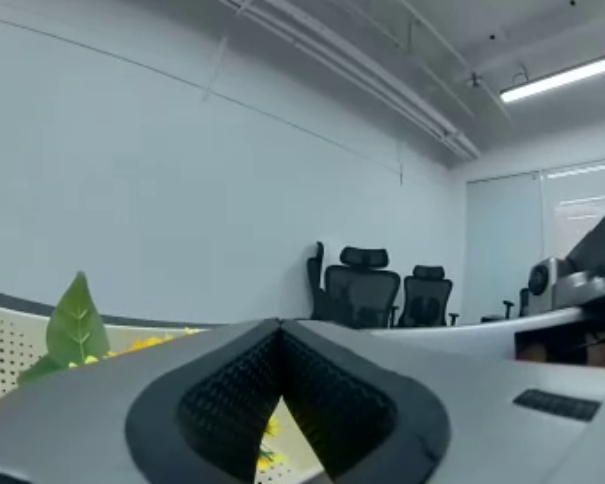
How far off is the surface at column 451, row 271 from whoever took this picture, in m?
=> Somewhere near 3.437 metres.
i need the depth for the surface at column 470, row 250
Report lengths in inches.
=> I'd say 133.3 inches.
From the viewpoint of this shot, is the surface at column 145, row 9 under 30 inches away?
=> no
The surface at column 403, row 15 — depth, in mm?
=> Roughly 2166 millimetres from the viewpoint.
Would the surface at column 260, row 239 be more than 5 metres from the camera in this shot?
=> no
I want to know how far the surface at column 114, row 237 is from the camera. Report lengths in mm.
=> It's about 1452 millimetres away.
